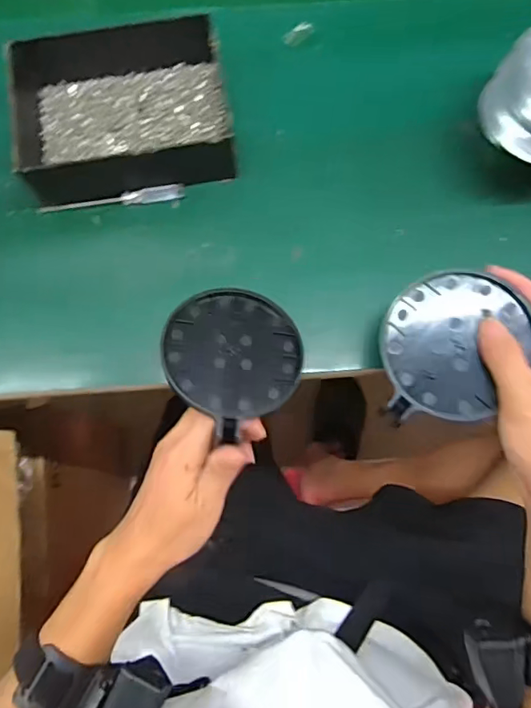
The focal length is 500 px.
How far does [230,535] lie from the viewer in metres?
0.525

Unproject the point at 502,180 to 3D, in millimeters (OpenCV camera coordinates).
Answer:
(203, -150, 413)

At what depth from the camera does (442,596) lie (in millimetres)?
486

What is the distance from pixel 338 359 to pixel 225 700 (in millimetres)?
286

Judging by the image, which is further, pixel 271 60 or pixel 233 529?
pixel 233 529

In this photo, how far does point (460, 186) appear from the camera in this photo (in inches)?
16.73

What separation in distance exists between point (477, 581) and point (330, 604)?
0.140 metres

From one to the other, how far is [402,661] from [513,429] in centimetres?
27.9

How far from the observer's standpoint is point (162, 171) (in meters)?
0.411

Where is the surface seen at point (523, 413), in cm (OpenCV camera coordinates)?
(15.7, 3.5, 30.2)

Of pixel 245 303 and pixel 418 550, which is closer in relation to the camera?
pixel 245 303

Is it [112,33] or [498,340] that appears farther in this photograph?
[112,33]

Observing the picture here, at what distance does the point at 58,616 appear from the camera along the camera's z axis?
0.359 metres

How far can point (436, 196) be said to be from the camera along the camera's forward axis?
0.432 m

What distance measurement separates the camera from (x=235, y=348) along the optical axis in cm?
36.1

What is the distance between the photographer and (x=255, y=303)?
1.244 feet

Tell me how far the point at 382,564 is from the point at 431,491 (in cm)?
23.4

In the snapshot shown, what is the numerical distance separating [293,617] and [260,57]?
0.494m

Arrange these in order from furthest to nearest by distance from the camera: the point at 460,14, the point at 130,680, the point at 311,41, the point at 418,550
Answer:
the point at 418,550, the point at 311,41, the point at 460,14, the point at 130,680

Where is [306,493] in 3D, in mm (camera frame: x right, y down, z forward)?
(71, 235, 872)

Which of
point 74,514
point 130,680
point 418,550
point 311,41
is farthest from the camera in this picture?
point 74,514

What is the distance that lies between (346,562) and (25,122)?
50.3 centimetres

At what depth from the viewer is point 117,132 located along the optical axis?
0.415 m
